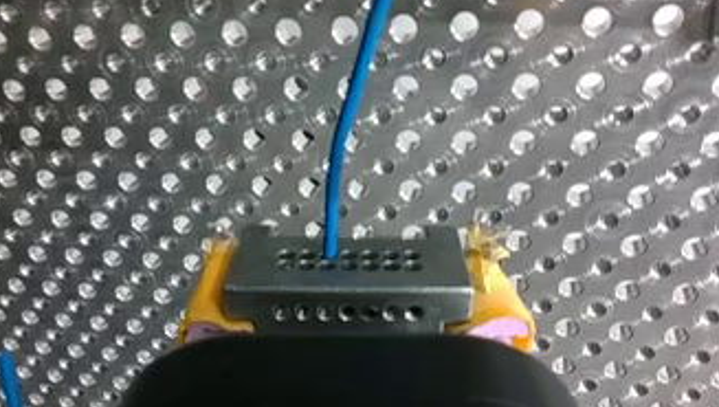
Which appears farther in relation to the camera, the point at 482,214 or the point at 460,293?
the point at 482,214

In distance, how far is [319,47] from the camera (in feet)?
0.760

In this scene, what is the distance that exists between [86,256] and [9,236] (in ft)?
0.135

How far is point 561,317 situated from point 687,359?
0.051 meters

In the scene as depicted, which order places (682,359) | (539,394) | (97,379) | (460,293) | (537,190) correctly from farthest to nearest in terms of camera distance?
1. (97,379)
2. (682,359)
3. (537,190)
4. (460,293)
5. (539,394)

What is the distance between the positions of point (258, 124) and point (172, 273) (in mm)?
92

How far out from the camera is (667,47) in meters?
0.208

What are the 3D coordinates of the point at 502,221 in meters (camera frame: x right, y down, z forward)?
(0.054, 0.007, 0.249)

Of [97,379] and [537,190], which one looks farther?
[97,379]

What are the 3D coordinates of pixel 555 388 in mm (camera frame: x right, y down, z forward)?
(23, 22, 79)

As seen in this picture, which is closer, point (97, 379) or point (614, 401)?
point (614, 401)

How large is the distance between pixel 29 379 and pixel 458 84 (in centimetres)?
29.2

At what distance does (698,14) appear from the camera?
20.1 centimetres

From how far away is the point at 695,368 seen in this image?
0.862 ft

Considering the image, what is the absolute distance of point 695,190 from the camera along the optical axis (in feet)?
0.747

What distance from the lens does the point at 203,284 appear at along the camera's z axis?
123mm

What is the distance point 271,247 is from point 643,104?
5.85 inches

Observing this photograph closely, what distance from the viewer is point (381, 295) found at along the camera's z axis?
0.366ft

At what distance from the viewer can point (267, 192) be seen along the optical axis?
0.875ft

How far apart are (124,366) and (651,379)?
0.252m

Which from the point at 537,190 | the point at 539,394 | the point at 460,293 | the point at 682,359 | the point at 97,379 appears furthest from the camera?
the point at 97,379

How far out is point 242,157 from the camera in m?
0.260

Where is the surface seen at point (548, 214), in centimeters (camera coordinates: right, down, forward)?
(7.0, 0.4, 24.5)
